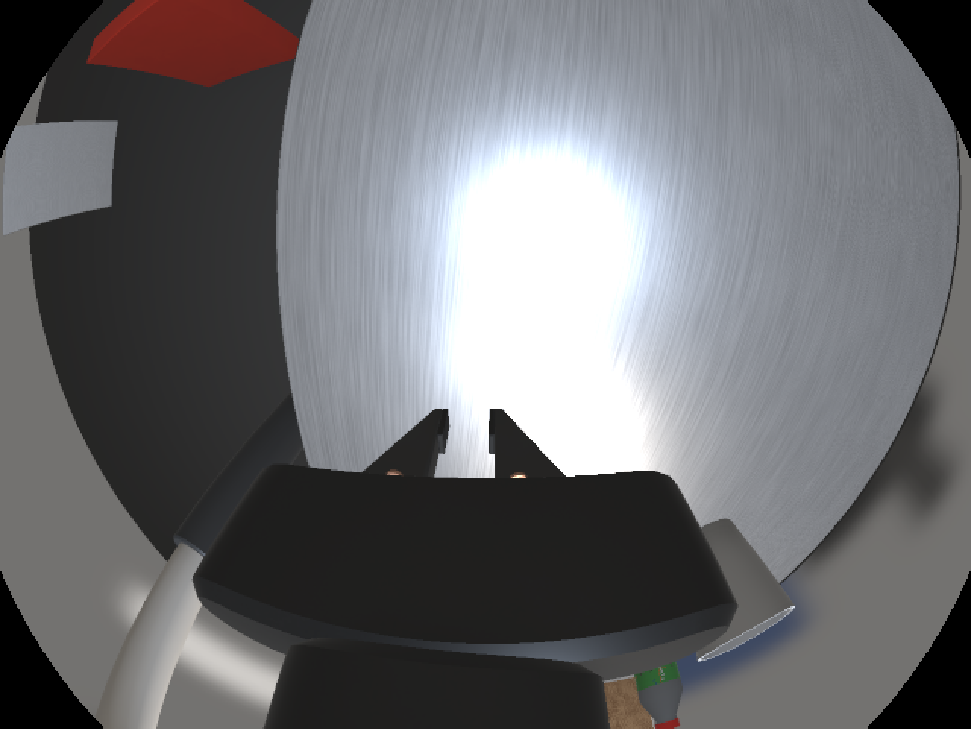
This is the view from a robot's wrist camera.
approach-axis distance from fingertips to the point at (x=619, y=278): 20 mm.
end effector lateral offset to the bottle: 210 mm to the right.
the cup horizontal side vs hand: Right.
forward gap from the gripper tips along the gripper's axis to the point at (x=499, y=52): 19 mm.
